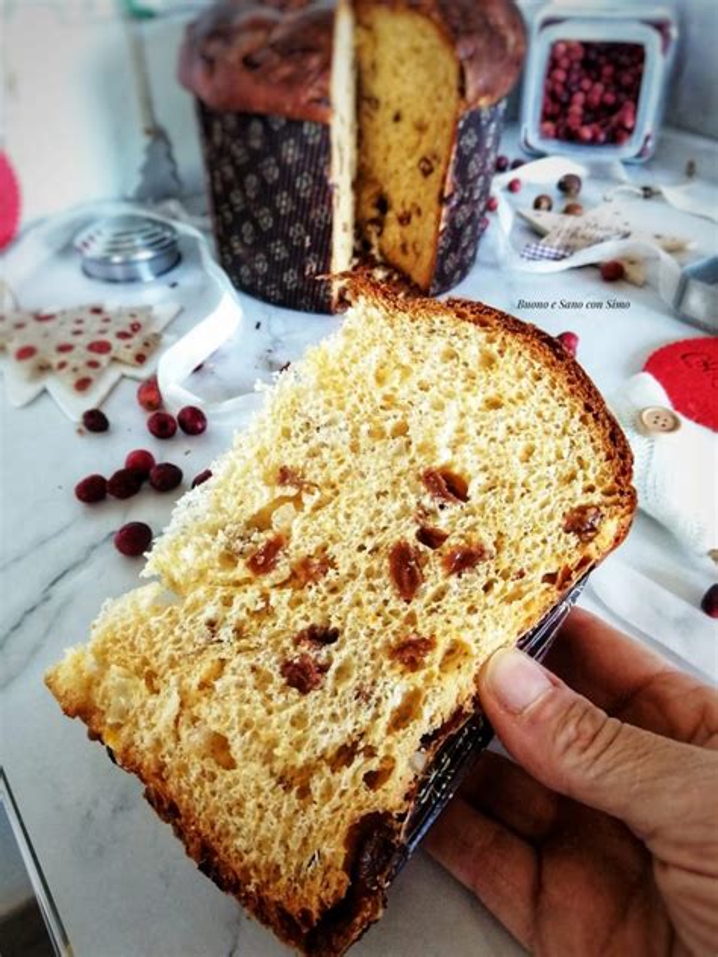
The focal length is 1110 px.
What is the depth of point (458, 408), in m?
0.318
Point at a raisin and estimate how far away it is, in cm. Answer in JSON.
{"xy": [405, 570], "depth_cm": 29.4}
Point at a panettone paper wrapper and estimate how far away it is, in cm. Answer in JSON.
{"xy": [468, 745], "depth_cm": 30.3}
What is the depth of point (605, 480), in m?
0.310
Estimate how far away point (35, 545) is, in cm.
40.6
